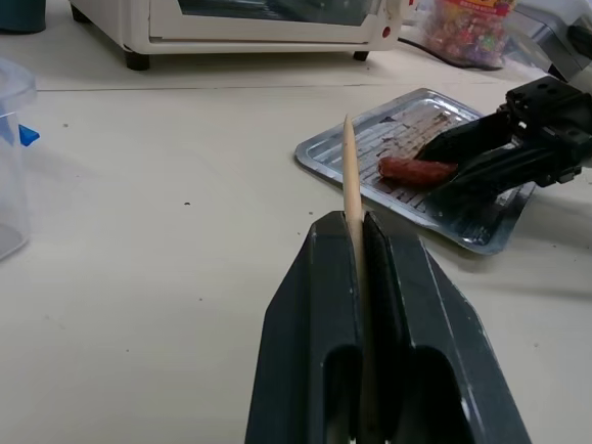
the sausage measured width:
1.7 centimeters
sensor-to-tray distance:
34.8 centimeters
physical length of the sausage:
4.6 centimeters
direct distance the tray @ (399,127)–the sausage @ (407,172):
9.7 centimeters
